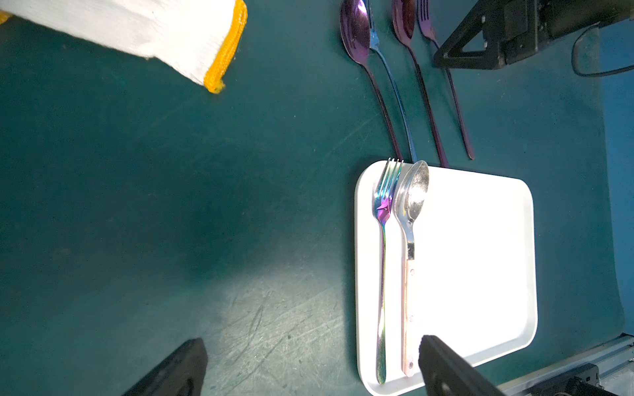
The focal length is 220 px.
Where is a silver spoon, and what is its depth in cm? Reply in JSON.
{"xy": [412, 190], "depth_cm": 22.5}
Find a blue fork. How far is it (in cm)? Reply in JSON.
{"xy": [373, 32], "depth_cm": 24.2}
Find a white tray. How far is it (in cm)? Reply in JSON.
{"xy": [474, 235], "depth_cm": 28.8}
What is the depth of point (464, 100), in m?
0.299
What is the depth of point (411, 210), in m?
0.232
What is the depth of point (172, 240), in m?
0.164
